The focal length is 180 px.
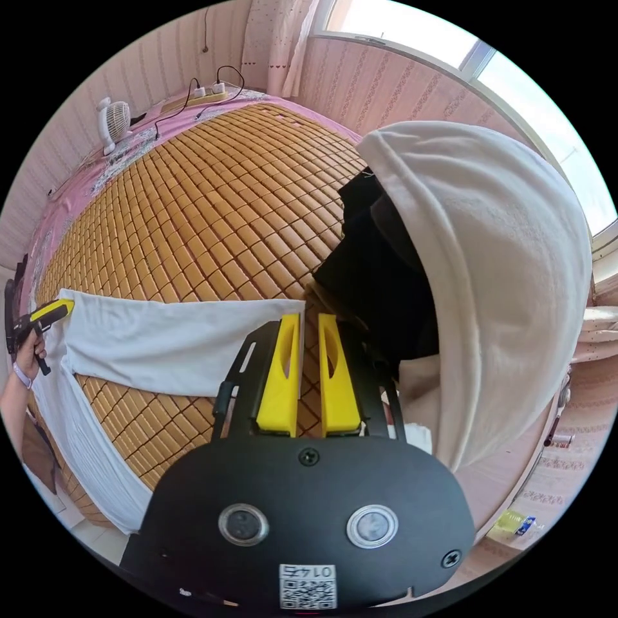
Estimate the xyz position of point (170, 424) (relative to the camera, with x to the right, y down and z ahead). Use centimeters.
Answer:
(-18.7, 14.9, 17.8)

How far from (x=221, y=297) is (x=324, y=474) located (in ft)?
0.708

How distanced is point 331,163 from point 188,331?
0.387 metres

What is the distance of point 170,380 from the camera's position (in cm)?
18.6

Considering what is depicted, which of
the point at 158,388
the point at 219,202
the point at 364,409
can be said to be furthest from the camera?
the point at 219,202

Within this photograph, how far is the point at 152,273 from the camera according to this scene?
20.4cm

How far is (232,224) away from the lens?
0.754ft

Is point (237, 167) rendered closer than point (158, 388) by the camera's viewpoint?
No

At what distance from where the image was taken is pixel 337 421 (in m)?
0.058

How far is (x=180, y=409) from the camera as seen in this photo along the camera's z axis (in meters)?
0.185

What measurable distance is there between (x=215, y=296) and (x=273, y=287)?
74mm

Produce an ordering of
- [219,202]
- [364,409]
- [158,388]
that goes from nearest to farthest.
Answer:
[364,409] < [158,388] < [219,202]

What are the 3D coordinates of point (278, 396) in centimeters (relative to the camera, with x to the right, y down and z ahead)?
(-1.1, 3.2, 6.7)

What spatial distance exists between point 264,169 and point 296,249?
0.612ft

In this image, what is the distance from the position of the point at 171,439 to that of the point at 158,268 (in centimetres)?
24.7

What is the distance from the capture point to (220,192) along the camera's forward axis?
0.787 ft

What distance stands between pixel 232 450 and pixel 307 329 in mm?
177

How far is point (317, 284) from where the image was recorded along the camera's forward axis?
0.216 meters

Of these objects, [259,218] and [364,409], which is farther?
[259,218]

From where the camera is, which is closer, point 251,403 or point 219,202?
point 251,403

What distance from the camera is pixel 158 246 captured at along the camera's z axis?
0.212 m

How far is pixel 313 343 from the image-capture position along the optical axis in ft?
0.699

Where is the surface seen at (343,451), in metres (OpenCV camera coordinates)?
(0.011, 0.041, 0.045)
